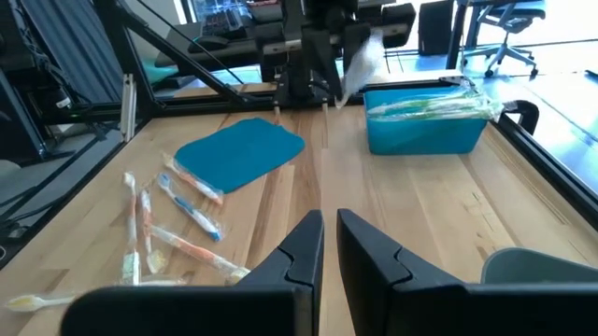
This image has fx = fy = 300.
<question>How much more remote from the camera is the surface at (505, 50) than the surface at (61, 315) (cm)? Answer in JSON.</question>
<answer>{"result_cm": 262.0}</answer>
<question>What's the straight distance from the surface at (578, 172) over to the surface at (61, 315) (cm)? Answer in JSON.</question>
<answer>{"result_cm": 227.9}</answer>
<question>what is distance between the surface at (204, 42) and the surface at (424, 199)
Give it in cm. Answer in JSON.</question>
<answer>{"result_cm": 80.0}</answer>
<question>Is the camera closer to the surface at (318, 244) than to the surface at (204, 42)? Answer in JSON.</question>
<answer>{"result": true}</answer>
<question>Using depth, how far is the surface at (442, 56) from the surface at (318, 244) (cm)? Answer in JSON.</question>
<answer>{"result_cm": 363.3}</answer>
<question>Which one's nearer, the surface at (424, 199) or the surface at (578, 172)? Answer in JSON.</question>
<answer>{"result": "surface at (424, 199)"}</answer>
